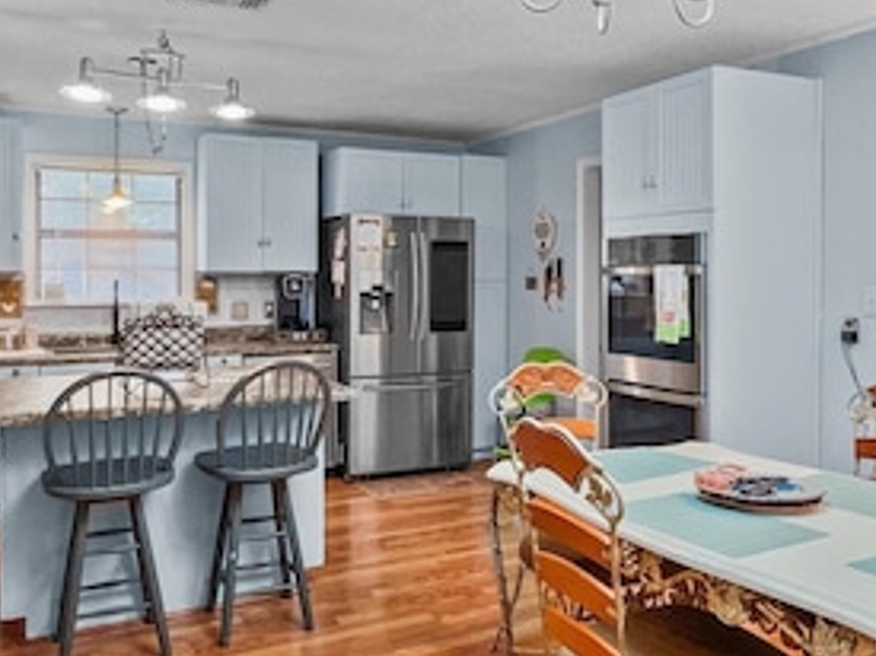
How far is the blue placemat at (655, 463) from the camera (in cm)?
264.2
